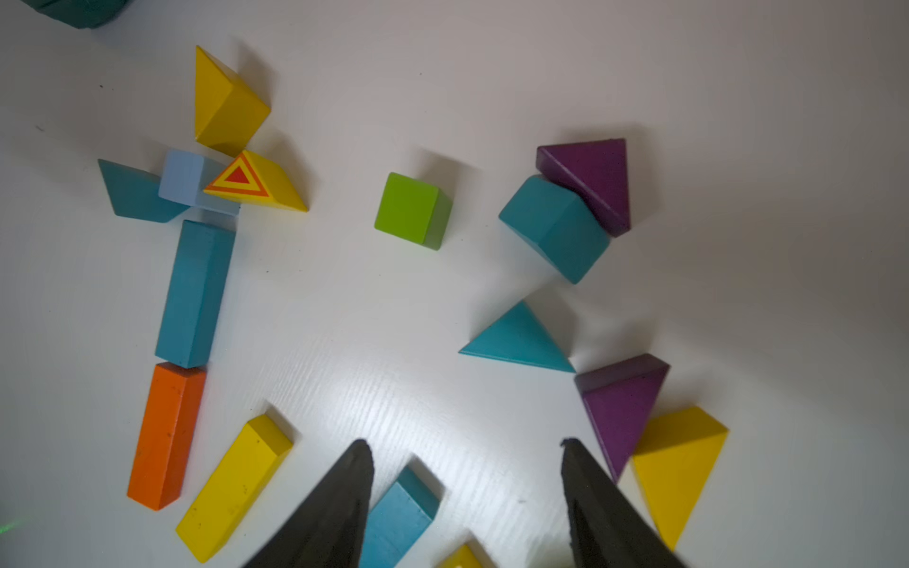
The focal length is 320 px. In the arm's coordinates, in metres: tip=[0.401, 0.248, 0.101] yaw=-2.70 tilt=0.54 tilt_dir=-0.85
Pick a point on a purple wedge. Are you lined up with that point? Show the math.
Purple wedge: pixel (616, 408)
Where the gripper would land: (487, 382)
Offset right in the picture: about 0.061 m
Offset up in the picture: about 0.000 m
Picture right, in the arm's axes = (cos(yaw), sin(yaw)) = (cos(-2.70), sin(-2.70)) = (-0.904, -0.427)
Picture up, in the arm's axes = (-sin(yaw), cos(yaw)) = (0.427, -0.904)
Move = offset right * picture right + offset up * picture up = 0.061 * (-0.904, -0.427) + 0.000 * (0.427, -0.904) = (-0.055, -0.026) m
Target = tip + move = (0.401, 0.248) + (-0.055, -0.026) = (0.346, 0.222) m
Length of the move = sqrt((-0.055)^2 + (-0.026)^2) = 0.061 m
Lined up (within 0.02 m)? 0.061 >= 0.02, so no
